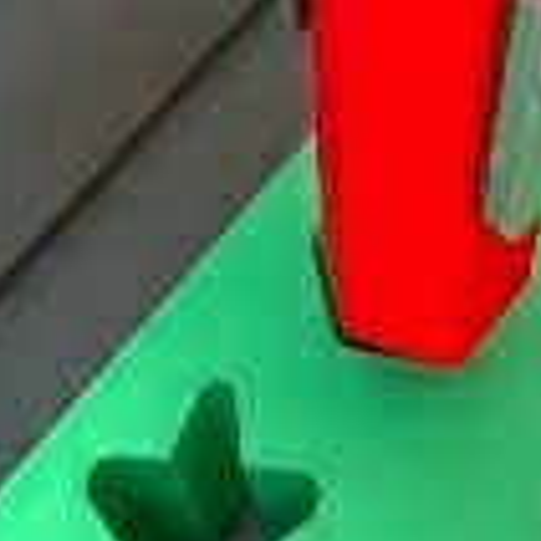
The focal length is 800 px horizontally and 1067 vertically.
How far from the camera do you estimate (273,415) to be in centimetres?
19.6

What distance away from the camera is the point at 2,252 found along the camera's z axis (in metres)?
0.29

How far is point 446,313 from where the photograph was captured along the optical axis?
6.26 inches

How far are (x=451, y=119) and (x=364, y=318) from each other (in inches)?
1.88

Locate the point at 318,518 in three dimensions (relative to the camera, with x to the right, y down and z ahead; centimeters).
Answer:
(1.1, 4.2, 18.2)

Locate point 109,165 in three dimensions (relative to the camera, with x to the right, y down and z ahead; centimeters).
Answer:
(-5.9, -3.0, 30.8)

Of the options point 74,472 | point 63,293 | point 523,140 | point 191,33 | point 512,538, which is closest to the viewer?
point 523,140

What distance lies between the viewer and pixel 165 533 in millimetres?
226

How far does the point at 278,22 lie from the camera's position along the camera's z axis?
0.33 meters

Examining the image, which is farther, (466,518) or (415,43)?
(466,518)

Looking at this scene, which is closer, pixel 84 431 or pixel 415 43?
pixel 415 43

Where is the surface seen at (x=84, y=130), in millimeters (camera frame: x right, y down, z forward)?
(-68, -39, 303)

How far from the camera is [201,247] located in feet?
0.94

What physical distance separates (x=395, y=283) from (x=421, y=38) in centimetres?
4.7

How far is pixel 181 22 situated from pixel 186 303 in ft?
0.42

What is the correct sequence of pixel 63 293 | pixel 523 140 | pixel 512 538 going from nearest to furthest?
pixel 523 140 → pixel 512 538 → pixel 63 293

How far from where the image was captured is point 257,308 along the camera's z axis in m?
0.21

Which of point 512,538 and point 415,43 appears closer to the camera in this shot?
point 415,43

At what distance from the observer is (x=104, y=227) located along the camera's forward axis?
11.88 inches

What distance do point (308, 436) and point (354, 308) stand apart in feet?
0.11

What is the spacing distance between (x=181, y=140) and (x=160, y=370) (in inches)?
4.73

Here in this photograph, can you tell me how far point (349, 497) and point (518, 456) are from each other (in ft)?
0.13

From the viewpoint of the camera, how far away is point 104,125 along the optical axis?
12.05 inches
